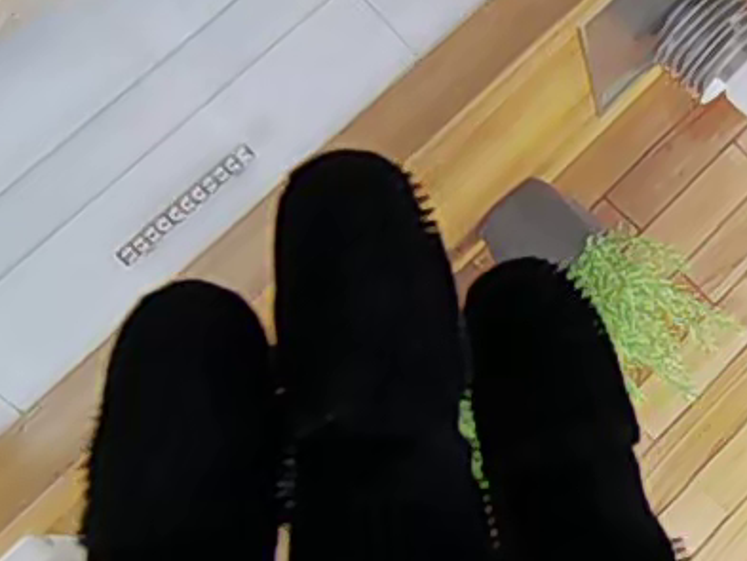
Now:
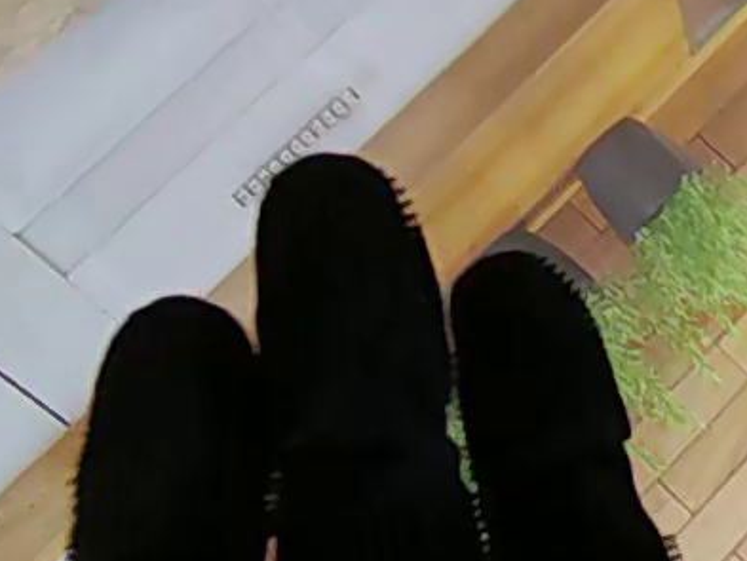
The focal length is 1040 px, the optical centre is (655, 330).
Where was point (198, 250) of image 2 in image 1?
[79, 311]
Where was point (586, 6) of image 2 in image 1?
[491, 66]
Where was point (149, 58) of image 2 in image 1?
[30, 111]
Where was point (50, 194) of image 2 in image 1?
out of view
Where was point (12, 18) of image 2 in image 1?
out of view
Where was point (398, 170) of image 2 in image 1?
hidden
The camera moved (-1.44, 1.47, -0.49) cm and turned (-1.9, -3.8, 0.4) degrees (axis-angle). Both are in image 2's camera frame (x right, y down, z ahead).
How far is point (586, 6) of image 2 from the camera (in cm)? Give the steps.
Match in image 1: (491, 66)
Lens distortion: small
Without the rotation = (491, 66) rotated by (1.9, 3.8, -0.4) degrees = (558, 32)
Shift in x = 558 − 586 = -28 px
Pixels from centre = 558 − 655 = -97 px
Depth = (focal length × move right − pixels from centre × move ahead) ÷ shift = (1040 × (-1.44) − (-97) × (-0.49)) ÷ (-28) = (-1497.6 − 47.53) ÷ (-28) = -1545.13 ÷ (-28) = 55.2 cm
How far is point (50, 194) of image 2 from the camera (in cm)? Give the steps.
Match in image 1: out of view, so can't triangulate
Depth ≈ 48.2 cm
